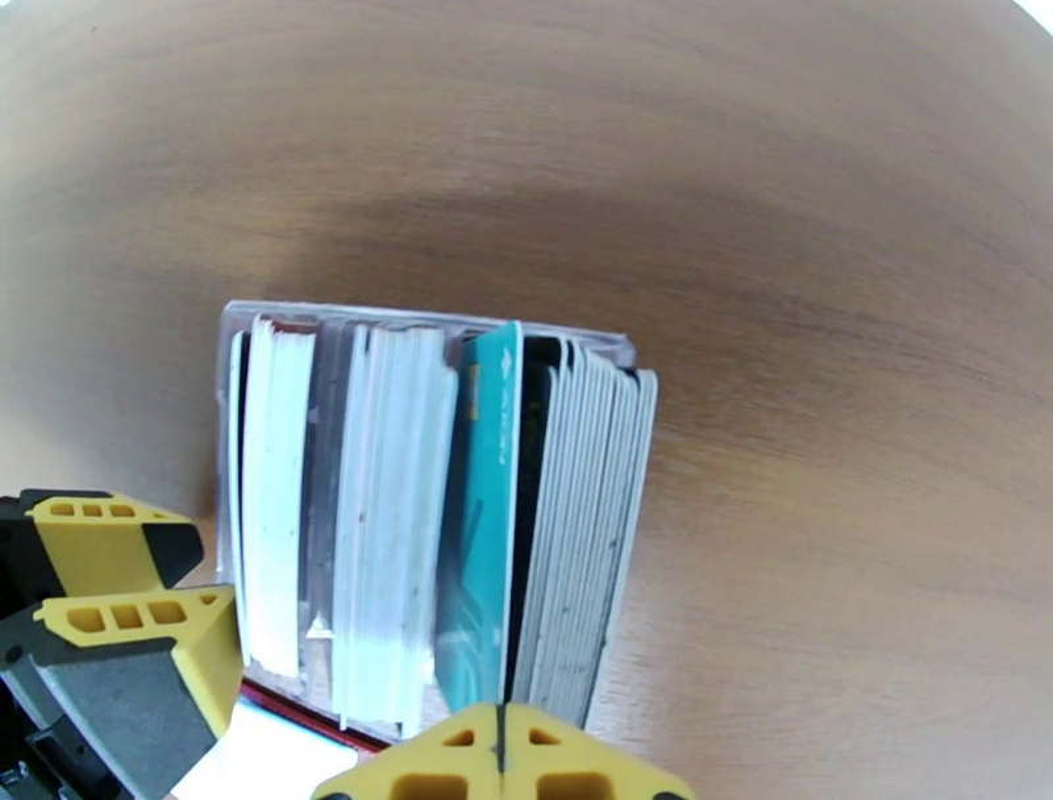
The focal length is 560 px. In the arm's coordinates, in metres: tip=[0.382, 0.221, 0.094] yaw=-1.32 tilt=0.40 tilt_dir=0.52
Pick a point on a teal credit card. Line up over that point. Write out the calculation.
Teal credit card: at (479, 526)
Spot straight below the gripper: (534, 698)
Offset right in the picture ≈ -0.010 m
Offset up in the picture ≈ 0.033 m
Picture right, in the arm's axes = (cos(yaw), sin(yaw)) = (cos(-1.32), sin(-1.32)) = (0.248, -0.969)
Picture up, in the arm's axes = (-sin(yaw), cos(yaw)) = (0.969, 0.248)
Move = offset right × picture right + offset up × picture up = -0.010 × (0.248, -0.969) + 0.033 × (0.969, 0.248) = (0.029, 0.018) m
New position = tip + move = (0.382, 0.221) + (0.029, 0.018) = (0.411, 0.239) m
Length of the move = √(0.029² + 0.018²) = 0.034 m
Lined up before the move (within 0.02 m)? 0.034 ≥ 0.02, so no
